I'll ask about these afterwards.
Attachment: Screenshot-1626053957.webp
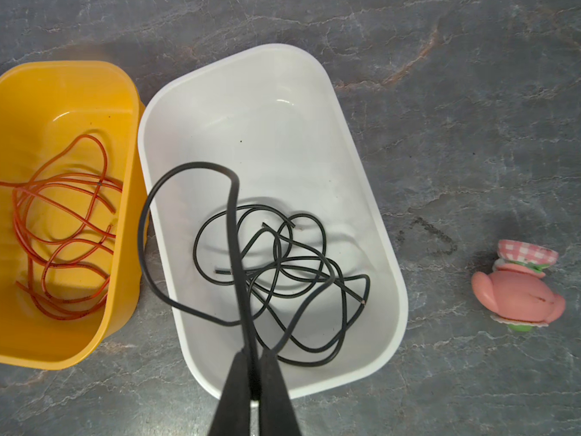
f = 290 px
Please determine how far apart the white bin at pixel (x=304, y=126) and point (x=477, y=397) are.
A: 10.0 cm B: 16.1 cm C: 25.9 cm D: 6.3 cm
C
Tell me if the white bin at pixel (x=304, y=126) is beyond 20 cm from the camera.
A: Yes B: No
A
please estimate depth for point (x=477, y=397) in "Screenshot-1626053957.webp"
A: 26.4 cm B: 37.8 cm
A
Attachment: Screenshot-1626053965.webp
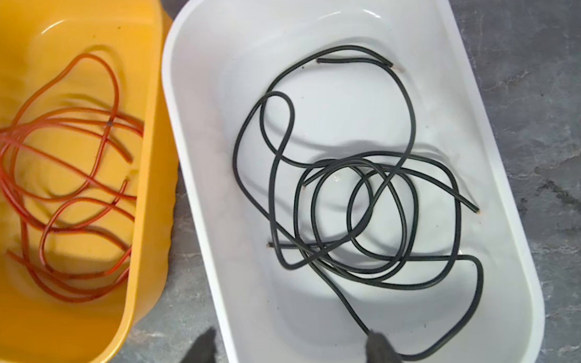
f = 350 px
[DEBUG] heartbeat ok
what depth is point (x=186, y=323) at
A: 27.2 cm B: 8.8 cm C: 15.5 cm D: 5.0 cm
A
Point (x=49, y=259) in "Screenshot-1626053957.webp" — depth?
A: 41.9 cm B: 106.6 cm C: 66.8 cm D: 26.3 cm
D
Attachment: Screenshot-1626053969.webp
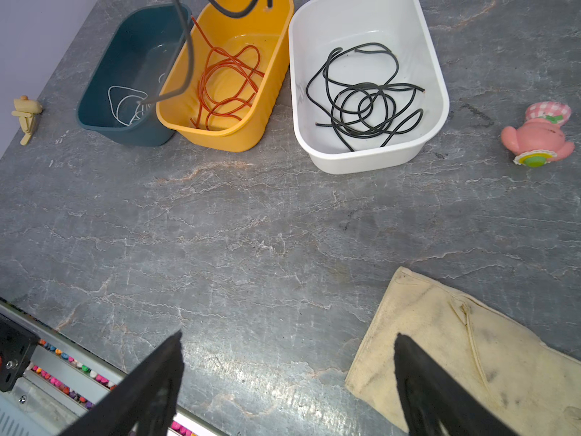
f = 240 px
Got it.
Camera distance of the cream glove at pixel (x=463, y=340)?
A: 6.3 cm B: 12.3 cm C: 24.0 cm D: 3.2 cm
C
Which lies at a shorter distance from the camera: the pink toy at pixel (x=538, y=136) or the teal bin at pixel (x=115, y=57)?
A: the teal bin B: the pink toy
B
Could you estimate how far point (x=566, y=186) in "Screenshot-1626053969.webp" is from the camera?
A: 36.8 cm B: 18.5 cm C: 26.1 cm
C
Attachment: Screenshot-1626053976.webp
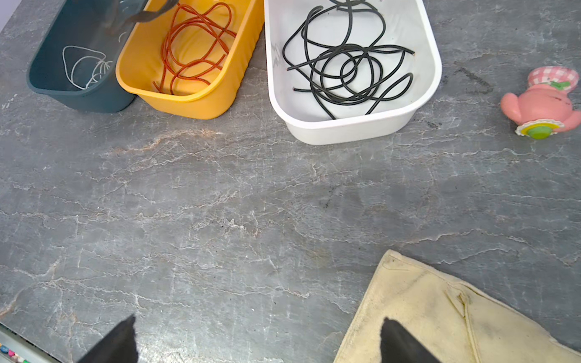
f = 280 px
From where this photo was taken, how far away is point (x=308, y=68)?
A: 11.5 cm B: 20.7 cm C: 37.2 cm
C
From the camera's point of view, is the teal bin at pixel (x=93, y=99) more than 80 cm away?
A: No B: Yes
A
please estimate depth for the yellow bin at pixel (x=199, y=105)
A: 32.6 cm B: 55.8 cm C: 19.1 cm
A
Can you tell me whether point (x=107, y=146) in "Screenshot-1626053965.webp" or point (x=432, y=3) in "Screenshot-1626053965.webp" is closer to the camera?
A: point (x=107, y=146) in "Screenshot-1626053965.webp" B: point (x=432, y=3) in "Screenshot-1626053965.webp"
B
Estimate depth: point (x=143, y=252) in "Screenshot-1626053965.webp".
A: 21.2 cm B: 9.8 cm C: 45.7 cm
A
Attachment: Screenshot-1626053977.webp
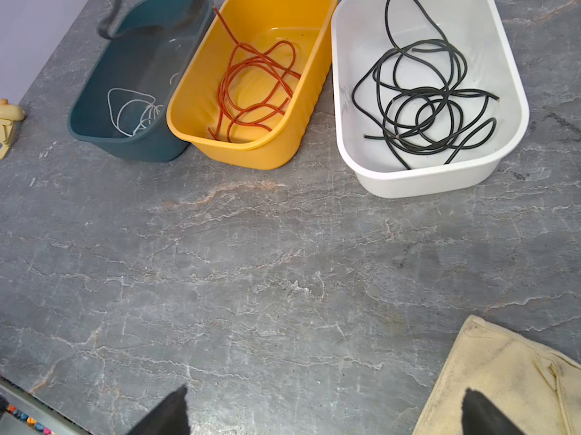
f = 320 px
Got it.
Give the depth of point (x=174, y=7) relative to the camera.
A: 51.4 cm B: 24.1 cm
A
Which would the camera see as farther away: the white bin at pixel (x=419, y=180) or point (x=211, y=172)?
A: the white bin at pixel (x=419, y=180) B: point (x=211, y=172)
B
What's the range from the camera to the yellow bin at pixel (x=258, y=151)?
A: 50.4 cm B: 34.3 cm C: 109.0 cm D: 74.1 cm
B
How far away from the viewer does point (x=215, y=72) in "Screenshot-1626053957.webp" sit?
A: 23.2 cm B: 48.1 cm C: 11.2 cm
A
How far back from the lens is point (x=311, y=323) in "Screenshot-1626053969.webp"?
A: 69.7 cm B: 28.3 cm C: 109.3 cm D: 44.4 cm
B
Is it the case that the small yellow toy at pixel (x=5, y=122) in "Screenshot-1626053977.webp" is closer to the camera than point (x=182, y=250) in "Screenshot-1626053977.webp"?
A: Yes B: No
B
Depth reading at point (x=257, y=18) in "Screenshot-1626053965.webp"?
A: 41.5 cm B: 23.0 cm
B
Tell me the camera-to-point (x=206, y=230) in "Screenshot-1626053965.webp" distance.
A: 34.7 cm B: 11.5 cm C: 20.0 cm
C
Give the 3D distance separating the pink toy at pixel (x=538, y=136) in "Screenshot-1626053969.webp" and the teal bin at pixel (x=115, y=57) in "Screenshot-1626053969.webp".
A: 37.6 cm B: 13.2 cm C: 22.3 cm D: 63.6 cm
D
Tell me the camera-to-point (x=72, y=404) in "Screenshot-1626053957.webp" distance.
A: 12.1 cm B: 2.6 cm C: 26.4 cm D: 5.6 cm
C
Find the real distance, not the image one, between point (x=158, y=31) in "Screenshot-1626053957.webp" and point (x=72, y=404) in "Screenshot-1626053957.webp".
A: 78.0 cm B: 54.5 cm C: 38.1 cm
C
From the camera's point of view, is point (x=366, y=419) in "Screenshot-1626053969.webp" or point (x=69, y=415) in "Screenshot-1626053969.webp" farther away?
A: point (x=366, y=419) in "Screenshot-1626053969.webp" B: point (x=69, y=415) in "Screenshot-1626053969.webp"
B
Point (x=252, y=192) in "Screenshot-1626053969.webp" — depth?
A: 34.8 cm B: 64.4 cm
A
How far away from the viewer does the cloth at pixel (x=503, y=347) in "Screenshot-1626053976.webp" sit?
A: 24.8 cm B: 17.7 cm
A
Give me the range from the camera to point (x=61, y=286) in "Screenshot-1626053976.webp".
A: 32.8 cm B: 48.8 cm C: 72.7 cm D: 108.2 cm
A
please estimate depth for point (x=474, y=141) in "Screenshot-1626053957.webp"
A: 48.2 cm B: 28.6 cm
B
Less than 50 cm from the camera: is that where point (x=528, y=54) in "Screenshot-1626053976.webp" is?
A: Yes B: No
A
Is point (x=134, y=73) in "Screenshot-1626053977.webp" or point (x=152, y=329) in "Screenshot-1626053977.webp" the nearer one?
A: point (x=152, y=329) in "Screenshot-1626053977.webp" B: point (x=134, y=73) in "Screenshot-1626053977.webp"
A
